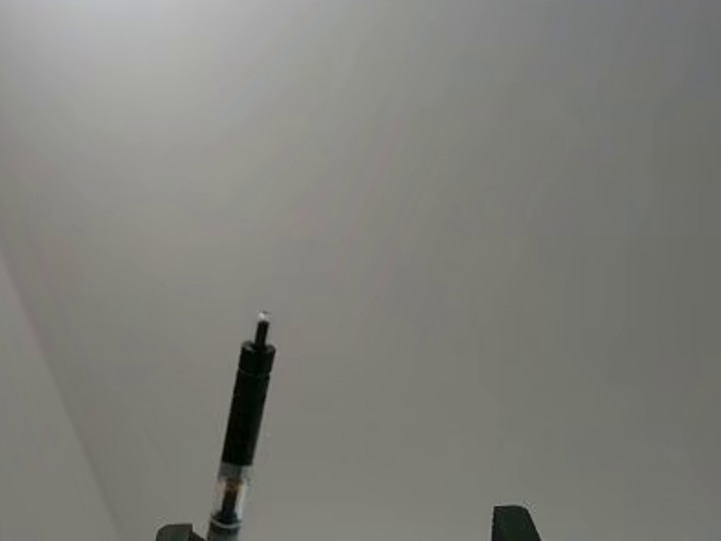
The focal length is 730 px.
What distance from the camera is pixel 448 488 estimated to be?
2.241 ft

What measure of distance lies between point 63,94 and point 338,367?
0.44m

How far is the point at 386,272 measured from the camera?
656mm

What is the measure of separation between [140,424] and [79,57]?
0.45 metres

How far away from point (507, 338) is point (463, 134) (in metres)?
0.17

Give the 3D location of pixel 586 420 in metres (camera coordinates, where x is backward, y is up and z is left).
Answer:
(-0.590, -0.123, -0.184)

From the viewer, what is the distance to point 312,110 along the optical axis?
0.65 meters

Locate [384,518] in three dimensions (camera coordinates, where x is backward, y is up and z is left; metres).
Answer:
(-0.739, -0.259, -0.025)

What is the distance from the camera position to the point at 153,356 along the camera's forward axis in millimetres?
861

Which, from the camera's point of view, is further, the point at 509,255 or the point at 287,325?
the point at 287,325

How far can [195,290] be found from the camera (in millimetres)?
791

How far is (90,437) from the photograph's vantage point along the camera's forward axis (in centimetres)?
98.6

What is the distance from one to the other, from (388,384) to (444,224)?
0.17 m

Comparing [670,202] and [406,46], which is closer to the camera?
[670,202]

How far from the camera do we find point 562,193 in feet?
1.81

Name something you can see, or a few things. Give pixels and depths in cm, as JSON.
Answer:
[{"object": "pen", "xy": [243, 417], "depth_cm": 23.7}]

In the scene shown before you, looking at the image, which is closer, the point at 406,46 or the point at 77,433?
the point at 406,46

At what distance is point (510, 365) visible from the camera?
0.61 meters
